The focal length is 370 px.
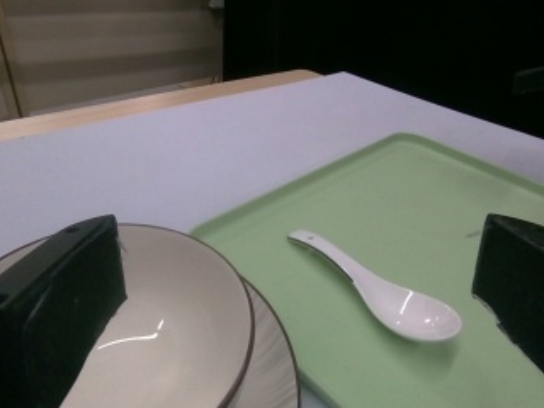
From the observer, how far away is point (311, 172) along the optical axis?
0.371 metres

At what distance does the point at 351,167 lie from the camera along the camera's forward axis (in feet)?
1.359

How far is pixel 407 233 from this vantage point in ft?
1.077

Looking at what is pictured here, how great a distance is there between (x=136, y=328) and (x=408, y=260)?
0.211m

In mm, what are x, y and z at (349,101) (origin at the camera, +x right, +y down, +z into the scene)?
(126, -168, 607)

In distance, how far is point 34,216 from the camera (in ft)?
0.922

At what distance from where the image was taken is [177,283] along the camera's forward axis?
0.180 m

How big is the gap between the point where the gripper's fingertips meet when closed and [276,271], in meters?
0.158

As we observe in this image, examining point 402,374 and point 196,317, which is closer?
point 196,317

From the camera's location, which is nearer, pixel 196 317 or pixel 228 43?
pixel 196 317

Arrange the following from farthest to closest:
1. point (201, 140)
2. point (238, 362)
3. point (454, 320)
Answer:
point (201, 140) → point (454, 320) → point (238, 362)

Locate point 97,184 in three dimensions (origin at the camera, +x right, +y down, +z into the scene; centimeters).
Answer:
(-15.7, -1.8, 32.7)

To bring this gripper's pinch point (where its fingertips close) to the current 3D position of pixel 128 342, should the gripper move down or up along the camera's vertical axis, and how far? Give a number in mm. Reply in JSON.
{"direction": "down", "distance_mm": 64}

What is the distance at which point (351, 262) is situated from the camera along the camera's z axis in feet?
0.870

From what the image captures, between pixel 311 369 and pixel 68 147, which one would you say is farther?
pixel 68 147

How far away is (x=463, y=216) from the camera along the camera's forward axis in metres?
0.364

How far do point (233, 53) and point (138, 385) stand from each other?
4.960ft

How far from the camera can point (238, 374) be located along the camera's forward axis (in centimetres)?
15.5

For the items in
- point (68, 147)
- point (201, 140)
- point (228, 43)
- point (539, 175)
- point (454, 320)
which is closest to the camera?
point (454, 320)

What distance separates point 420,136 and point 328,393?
385mm

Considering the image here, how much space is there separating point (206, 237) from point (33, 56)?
139.0 centimetres

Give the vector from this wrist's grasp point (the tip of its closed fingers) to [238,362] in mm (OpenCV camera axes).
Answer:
(-20, 60, 43)

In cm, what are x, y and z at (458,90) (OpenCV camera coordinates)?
(52.6, -32.0, 105.6)

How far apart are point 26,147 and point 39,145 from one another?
0.040 ft

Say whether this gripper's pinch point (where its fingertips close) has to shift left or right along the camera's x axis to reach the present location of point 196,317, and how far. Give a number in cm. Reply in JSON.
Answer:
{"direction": "left", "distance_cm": 4.3}

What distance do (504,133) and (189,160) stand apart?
492mm

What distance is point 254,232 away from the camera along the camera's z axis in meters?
0.299
